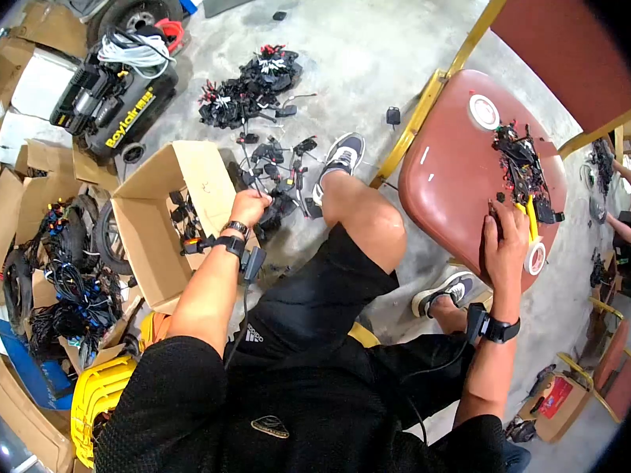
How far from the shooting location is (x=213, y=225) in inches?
22.27

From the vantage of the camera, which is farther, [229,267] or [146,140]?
[146,140]

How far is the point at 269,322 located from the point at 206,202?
36.4 cm

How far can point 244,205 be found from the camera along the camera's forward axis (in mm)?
474

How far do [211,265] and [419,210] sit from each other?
13.72 inches

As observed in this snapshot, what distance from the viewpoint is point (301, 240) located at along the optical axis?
835 mm

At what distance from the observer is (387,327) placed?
32.53 inches

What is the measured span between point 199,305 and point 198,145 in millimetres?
493

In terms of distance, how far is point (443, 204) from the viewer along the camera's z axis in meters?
0.35

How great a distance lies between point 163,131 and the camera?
0.83 metres

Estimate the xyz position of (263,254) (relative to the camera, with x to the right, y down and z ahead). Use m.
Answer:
(-0.102, 0.035, 0.463)

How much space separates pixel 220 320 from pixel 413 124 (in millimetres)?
476

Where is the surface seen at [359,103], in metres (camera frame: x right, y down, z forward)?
(0.169, -0.488, 0.785)

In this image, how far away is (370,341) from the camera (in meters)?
0.58

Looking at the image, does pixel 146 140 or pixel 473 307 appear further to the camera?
pixel 146 140

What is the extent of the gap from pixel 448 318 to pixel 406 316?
25.7 cm

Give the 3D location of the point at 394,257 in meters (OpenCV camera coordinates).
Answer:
(0.121, 0.031, 0.358)

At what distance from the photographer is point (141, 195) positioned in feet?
2.16

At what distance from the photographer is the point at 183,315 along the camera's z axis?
291 millimetres

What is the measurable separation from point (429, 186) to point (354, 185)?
142 millimetres
